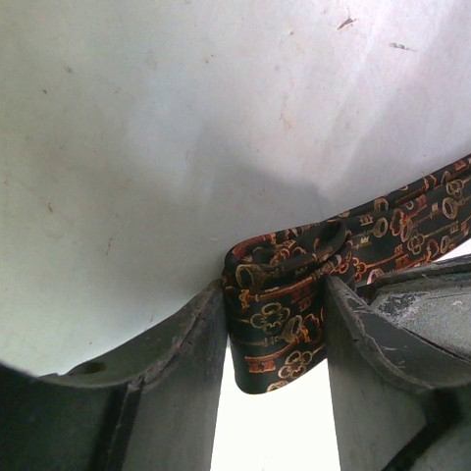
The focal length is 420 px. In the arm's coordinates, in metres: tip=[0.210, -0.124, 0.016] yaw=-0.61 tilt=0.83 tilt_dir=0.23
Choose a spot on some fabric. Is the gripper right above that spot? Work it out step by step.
Fabric: at (395, 233)
Spot straight below the gripper: (268, 286)
Error right in the picture ≈ 0.068 m
Error up in the picture ≈ 0.007 m
Picture right, in the arm's axes = (cos(yaw), sin(yaw)) = (cos(-0.61), sin(-0.61)) = (0.820, -0.573)
Picture up, in the arm's axes = (-sin(yaw), cos(yaw)) = (0.573, 0.820)
Move = error right × picture right + error up × picture up = 0.068 × (0.820, -0.573) + 0.007 × (0.573, 0.820) = (0.060, -0.033) m
Goal = tip + move = (0.210, -0.124) + (0.060, -0.033) = (0.270, -0.157) m
Distance to move = √(0.060² + (-0.033)²) = 0.068 m
Lined up (within 0.02 m)? 0.068 ≥ 0.02, so no
